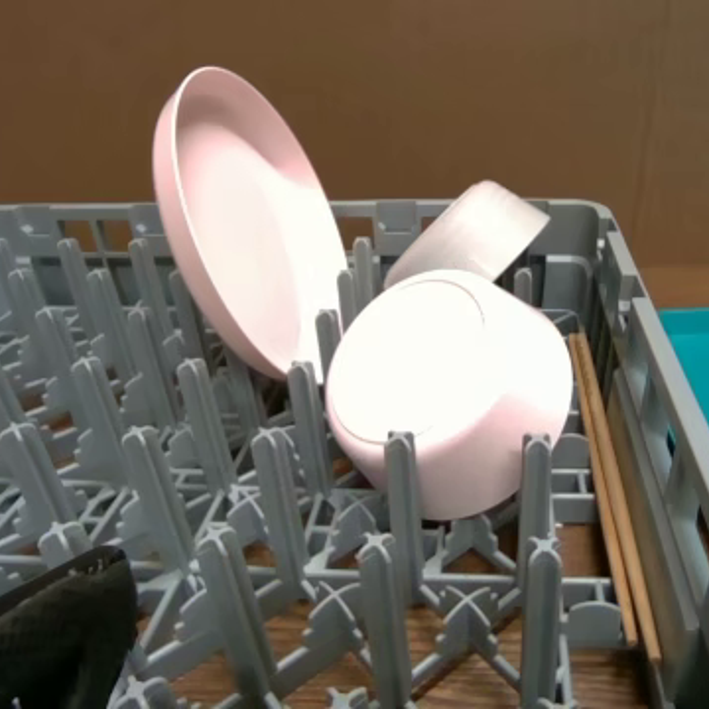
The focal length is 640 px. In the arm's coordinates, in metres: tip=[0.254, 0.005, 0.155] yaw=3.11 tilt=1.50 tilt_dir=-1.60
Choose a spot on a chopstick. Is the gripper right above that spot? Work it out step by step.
Chopstick: pixel (611, 503)
Going straight down, the gripper lands: below the image
Gap right in the image ≈ 0.076 m
Gap up in the image ≈ 0.162 m
Image right, in the arm's axes = (cos(yaw), sin(yaw)) = (cos(3.11), sin(3.11)) = (-1.000, 0.032)
Image up, in the arm's axes = (-sin(yaw), cos(yaw)) = (-0.032, -1.000)
Move = gap right × image right + gap up × image up = 0.076 × (-1.000, 0.032) + 0.162 × (-0.032, -1.000) = (-0.081, -0.160) m
New position = tip + move = (0.254, 0.005) + (-0.081, -0.160) = (0.173, -0.155) m
Length of the move = √((-0.081)² + (-0.160)²) = 0.179 m
Lined up (within 0.02 m)? 0.179 ≥ 0.02, so no
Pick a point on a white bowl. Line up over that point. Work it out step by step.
White bowl: pixel (450, 371)
Going straight down, the gripper lands: below the image
Gap right in the image ≈ 0.001 m
Gap up in the image ≈ 0.160 m
Image right, in the arm's axes = (cos(yaw), sin(yaw)) = (cos(3.11), sin(3.11)) = (-1.000, 0.032)
Image up, in the arm's axes = (-sin(yaw), cos(yaw)) = (-0.032, -1.000)
Move = gap right × image right + gap up × image up = 0.001 × (-1.000, 0.032) + 0.160 × (-0.032, -1.000) = (-0.006, -0.160) m
New position = tip + move = (0.254, 0.005) + (-0.006, -0.160) = (0.248, -0.155) m
Length of the move = √((-0.006)² + (-0.160)²) = 0.160 m
Lined up already (within 0.02 m)? 0.160 ≥ 0.02, so no
